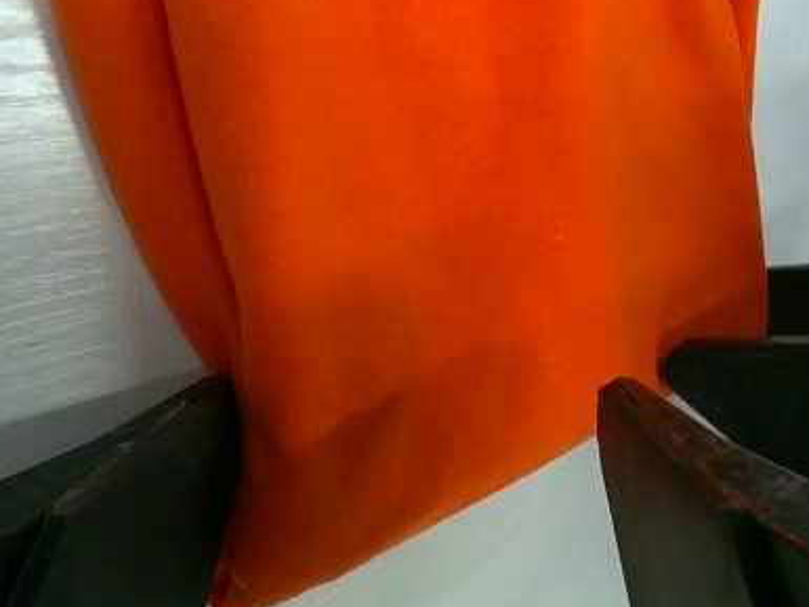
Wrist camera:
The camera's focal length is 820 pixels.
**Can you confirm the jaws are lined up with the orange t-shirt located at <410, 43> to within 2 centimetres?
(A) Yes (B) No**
B

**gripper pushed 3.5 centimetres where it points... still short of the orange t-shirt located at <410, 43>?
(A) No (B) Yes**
B

